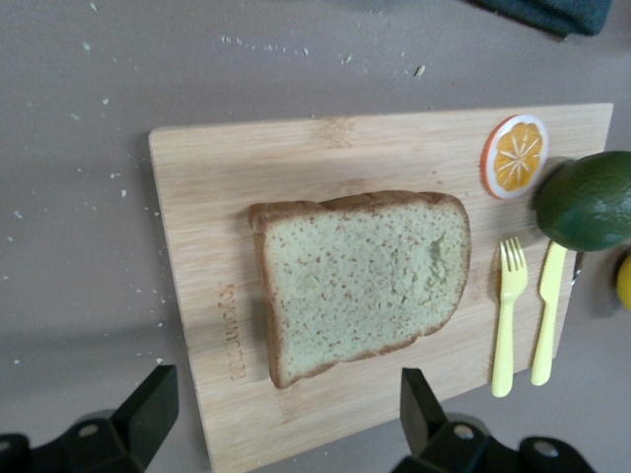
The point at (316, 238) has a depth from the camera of 213 mm.
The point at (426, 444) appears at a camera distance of 104 mm.
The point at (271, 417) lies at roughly 264 mm from the camera.
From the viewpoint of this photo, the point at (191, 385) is 249 mm away.
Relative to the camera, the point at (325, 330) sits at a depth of 234 mm.
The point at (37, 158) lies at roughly 179 mm from the camera.
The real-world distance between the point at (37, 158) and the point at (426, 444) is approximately 203 mm.
